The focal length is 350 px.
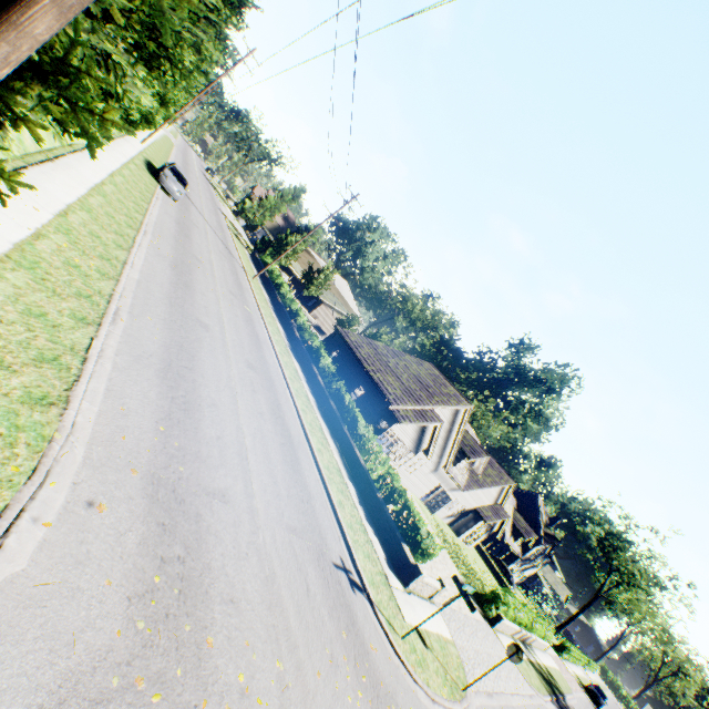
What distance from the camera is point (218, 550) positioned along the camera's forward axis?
643 centimetres

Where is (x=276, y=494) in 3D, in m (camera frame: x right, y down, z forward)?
(-2.12, 3.80, 9.62)

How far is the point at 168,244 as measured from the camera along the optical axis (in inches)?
660

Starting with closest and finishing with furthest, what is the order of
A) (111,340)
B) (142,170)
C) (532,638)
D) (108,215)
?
(111,340) → (108,215) → (142,170) → (532,638)

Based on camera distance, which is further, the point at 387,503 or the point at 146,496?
the point at 387,503

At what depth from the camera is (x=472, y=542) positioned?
36.9 meters

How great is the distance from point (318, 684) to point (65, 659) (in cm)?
452

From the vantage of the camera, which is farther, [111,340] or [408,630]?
[408,630]

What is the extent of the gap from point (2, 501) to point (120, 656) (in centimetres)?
219

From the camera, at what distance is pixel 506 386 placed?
7831 cm

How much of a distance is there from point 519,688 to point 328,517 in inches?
608

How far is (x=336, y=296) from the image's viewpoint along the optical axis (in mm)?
69562

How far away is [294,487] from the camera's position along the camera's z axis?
1084cm

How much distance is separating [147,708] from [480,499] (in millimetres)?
35627

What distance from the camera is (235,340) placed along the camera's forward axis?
1562 cm

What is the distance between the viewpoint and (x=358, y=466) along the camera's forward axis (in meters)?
17.1

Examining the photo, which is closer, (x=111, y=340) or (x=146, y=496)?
(x=146, y=496)

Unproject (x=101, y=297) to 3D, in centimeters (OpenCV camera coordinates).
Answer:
(-605, -136, 847)

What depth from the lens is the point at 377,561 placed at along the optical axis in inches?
488

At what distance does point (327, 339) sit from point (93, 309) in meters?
22.6

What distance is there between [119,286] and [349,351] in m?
19.2

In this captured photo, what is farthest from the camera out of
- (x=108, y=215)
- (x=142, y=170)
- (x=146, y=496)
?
(x=142, y=170)

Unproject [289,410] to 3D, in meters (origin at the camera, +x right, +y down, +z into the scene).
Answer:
(-2.87, 2.48, 15.70)
